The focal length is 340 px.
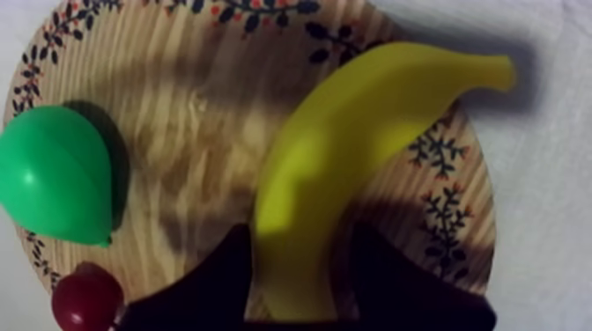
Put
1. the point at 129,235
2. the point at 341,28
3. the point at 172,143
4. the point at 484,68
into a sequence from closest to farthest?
1. the point at 484,68
2. the point at 341,28
3. the point at 172,143
4. the point at 129,235

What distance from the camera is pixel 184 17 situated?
14.5 cm

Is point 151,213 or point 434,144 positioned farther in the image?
point 151,213

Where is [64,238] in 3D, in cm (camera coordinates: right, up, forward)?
(-12.0, -3.7, 14.5)

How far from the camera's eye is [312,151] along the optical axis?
0.376 feet

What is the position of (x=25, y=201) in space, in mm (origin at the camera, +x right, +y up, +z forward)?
(-125, -15, 121)

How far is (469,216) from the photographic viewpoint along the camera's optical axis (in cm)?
14.5

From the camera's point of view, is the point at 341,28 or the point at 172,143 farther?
the point at 172,143

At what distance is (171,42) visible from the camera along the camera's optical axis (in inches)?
5.93

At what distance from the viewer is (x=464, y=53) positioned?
130mm

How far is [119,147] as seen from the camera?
17.5 centimetres

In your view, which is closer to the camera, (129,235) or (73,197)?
(73,197)

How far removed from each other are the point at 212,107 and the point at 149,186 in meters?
0.062

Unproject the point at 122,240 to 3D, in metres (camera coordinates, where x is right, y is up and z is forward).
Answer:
(-0.112, -0.047, 0.197)

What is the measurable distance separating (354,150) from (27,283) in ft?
1.071

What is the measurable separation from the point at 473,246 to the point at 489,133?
5.6 cm

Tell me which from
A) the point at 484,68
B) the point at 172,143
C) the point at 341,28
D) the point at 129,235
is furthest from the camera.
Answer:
the point at 129,235

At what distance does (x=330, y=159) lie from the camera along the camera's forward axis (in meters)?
0.115

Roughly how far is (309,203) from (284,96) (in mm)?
53

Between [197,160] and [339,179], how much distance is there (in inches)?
3.29

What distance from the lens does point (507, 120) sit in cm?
13.4

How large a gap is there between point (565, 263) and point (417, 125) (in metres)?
0.140

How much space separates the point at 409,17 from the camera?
0.130 metres
